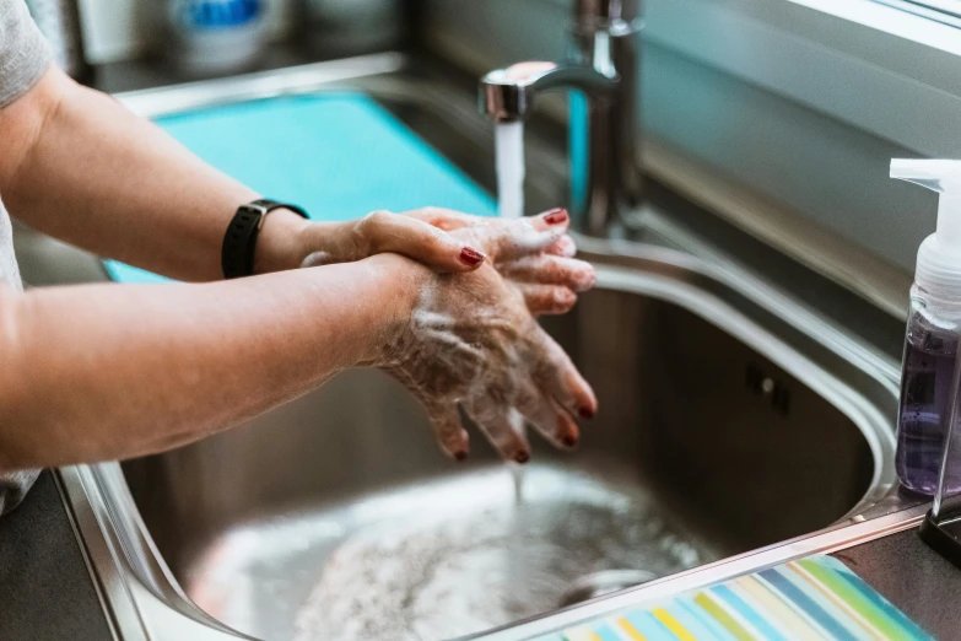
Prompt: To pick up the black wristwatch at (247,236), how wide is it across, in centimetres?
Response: roughly 1.7 centimetres

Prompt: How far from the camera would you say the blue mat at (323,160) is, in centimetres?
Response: roughly 124.3 centimetres

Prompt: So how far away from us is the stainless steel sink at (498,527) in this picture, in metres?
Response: roughly 1.068 metres

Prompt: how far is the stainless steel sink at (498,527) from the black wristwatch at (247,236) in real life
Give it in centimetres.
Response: roughly 25.4 centimetres

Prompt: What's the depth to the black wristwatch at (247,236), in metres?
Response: roughly 0.939 metres

